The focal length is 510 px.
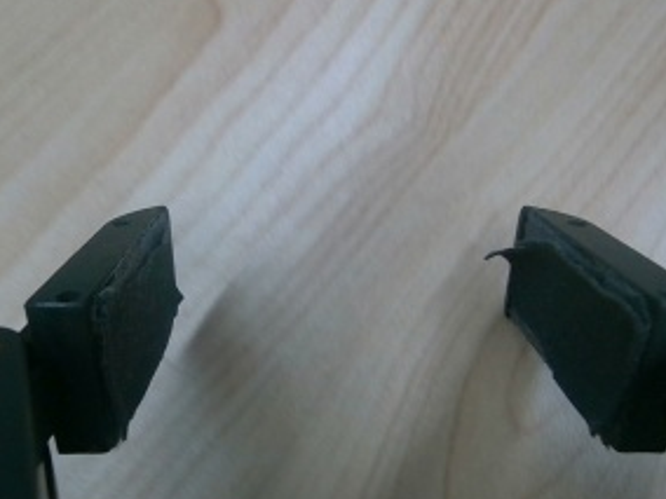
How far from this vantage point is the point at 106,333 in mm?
69

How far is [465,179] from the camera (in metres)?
0.12

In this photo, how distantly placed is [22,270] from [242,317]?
5.5cm

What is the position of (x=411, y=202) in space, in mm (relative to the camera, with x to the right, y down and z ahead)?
(18, -11, 120)

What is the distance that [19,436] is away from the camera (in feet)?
0.17

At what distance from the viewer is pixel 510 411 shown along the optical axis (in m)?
0.10

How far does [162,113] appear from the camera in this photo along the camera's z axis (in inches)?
5.19

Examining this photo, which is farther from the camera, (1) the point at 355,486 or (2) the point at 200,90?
(2) the point at 200,90

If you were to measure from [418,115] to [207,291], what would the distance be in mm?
67

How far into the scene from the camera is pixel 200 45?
0.459 feet

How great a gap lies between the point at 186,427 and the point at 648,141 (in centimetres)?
12.3

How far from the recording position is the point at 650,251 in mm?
114

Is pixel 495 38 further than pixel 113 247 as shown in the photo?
Yes

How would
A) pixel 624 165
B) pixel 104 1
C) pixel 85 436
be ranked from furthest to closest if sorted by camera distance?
pixel 104 1 > pixel 624 165 > pixel 85 436

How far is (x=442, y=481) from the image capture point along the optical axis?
0.10 metres

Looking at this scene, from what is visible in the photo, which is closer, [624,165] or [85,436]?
[85,436]

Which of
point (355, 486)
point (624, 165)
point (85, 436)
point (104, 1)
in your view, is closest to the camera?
point (85, 436)

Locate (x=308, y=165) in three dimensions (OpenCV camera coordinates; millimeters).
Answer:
(-6, -21, 125)

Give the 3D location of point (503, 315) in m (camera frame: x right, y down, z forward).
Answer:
(0.036, 0.014, 0.110)

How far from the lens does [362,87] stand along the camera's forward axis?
0.433 feet

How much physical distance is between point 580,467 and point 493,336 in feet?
0.09

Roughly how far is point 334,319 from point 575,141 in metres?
0.07
